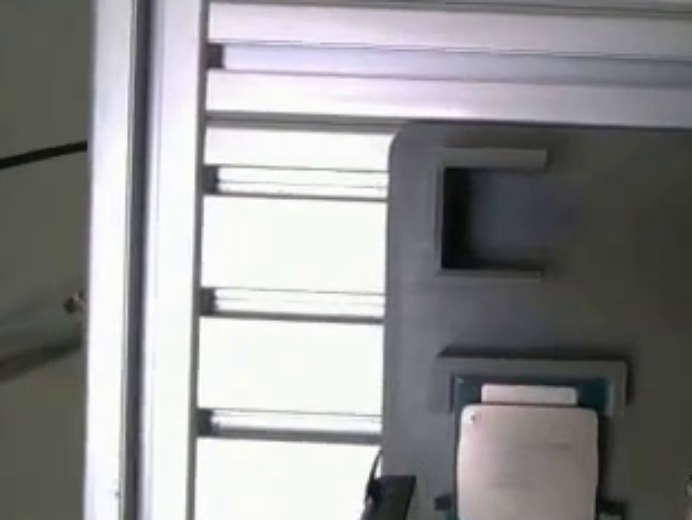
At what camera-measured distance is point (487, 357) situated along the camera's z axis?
269mm

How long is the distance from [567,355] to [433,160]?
80mm

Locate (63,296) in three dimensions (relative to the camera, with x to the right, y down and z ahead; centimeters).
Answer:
(-35.5, 4.6, 120.2)

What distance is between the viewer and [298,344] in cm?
29.5

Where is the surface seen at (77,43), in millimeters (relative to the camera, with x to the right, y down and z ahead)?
(-337, -276, 1182)

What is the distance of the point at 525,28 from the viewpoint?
27.6 cm

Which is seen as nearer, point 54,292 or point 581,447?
point 581,447

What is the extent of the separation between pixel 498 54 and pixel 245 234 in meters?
0.10

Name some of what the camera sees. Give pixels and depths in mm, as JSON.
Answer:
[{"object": "grey tray", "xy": [661, 252], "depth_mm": 267}]

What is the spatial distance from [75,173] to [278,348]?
961 millimetres

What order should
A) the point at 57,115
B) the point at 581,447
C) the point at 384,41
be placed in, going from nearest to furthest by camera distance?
the point at 581,447, the point at 384,41, the point at 57,115

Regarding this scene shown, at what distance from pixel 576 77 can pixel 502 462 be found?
123 millimetres

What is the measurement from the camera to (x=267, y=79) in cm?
29.1

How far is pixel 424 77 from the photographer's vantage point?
0.28 m

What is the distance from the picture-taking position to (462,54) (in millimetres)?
280

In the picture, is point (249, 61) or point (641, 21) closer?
point (641, 21)

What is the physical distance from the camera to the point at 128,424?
0.30 metres

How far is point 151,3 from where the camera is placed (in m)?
0.30
